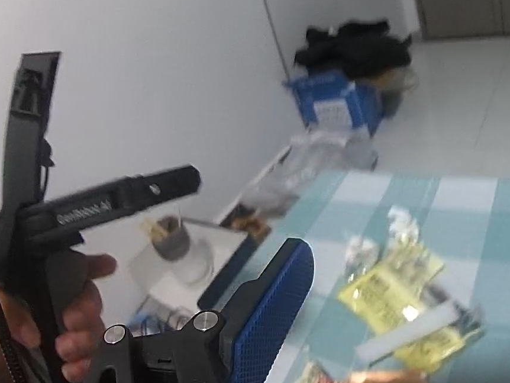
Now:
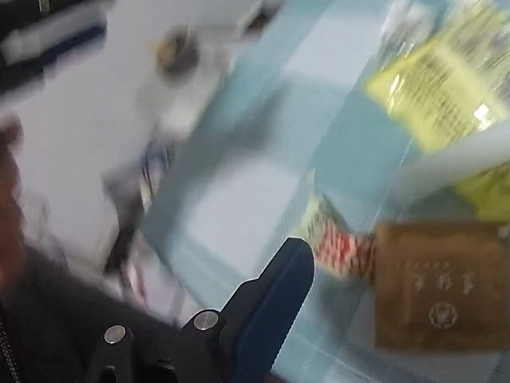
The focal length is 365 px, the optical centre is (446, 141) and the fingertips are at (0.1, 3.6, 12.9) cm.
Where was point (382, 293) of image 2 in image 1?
out of view
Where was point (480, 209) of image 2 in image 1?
[409, 363]
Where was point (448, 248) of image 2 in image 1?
out of view
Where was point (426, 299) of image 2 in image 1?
out of view
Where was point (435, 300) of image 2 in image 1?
out of view
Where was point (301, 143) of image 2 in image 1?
[297, 328]
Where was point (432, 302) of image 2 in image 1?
out of view
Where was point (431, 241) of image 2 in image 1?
[382, 381]
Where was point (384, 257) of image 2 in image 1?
out of view
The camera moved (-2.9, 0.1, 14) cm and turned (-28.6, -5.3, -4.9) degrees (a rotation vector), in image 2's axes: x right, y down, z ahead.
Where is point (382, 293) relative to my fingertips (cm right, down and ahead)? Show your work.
Same point in image 1: out of view, so can't triangulate
Depth ≈ 15.6 cm
Right of the camera ≈ -3.0 cm
Down from the camera ≈ 7.0 cm
Offset = (right, down, depth) - fingertips = (-3.0, 7.0, 15.6) - (0.1, 3.6, 12.9) = (-3.1, 3.4, 2.7) cm
Between the fingers? no
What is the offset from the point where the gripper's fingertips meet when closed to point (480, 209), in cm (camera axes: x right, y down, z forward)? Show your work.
Same point in image 1: (409, 363)
Lens distortion: too large to triangulate
Depth ≈ 17.3 cm
Right of the camera = (x - centre x) · depth / focal length = (480 - 446) · 17.3 / 365 = 1.6 cm
Down from the camera = (y - centre y) · depth / focal length = (209 - 141) · 17.3 / 365 = 3.2 cm
Offset = (right, down, depth) - fingertips = (1.6, 3.2, 17.3) - (0.1, 3.6, 12.9) = (1.5, -0.4, 4.4) cm
Between the fingers? no
